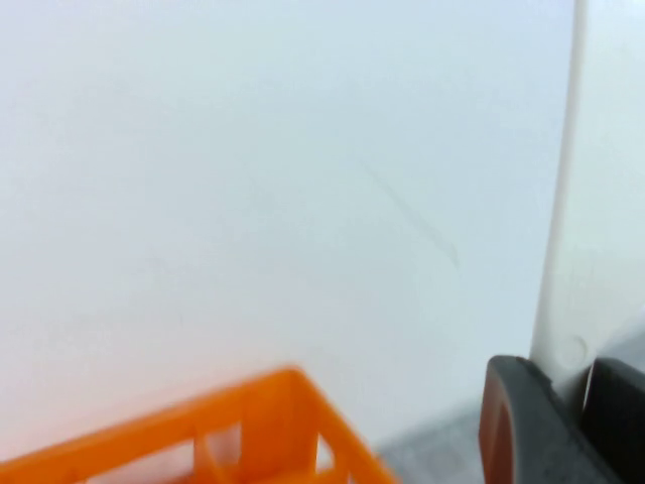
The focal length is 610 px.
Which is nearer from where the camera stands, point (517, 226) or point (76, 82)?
point (76, 82)

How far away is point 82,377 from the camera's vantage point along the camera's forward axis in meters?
0.333

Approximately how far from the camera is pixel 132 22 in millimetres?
292

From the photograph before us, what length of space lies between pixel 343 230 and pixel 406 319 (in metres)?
0.104

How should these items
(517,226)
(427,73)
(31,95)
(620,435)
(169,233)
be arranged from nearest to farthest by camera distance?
(620,435) → (31,95) → (169,233) → (427,73) → (517,226)

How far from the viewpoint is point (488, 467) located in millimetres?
107

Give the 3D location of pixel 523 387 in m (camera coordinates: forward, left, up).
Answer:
(0.097, -0.032, -0.022)

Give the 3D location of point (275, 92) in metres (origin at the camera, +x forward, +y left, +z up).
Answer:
(0.341, 0.024, 0.088)

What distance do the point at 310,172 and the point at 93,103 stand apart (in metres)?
0.131

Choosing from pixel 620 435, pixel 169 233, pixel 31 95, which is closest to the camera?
pixel 620 435

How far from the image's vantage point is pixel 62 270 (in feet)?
1.019

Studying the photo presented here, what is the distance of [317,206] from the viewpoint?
0.381m

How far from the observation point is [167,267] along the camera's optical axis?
0.340 meters

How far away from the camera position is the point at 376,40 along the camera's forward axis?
0.367m

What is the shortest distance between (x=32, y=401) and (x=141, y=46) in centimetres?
19.2

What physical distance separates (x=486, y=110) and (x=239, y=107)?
0.195m

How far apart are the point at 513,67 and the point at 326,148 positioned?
0.547ft

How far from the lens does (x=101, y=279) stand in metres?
0.322

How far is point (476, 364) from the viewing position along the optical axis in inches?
20.90

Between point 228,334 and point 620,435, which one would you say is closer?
point 620,435

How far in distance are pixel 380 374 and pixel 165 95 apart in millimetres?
264

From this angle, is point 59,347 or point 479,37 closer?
point 59,347

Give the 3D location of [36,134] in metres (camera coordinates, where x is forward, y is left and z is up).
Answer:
(0.286, 0.131, 0.054)
